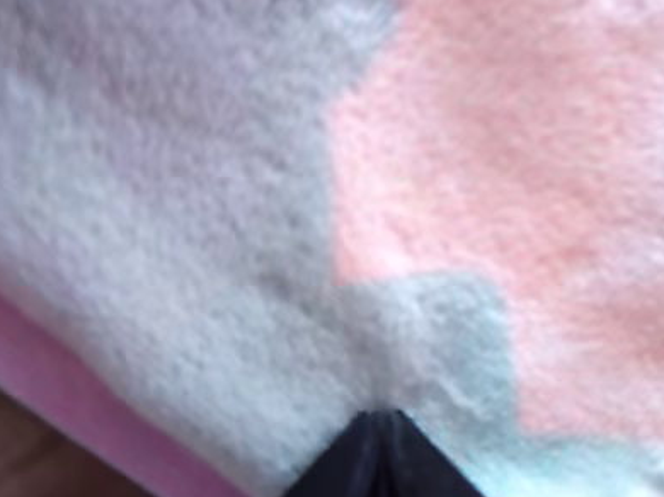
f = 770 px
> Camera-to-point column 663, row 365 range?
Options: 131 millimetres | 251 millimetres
131 millimetres
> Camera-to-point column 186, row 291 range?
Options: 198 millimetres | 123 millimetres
123 millimetres
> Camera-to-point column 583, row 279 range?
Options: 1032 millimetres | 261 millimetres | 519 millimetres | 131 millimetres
131 millimetres
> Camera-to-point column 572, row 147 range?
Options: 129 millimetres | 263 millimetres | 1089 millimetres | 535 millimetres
129 millimetres
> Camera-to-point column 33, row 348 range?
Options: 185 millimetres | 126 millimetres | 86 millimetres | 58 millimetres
126 millimetres
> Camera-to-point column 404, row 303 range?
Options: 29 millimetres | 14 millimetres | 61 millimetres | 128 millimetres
128 millimetres
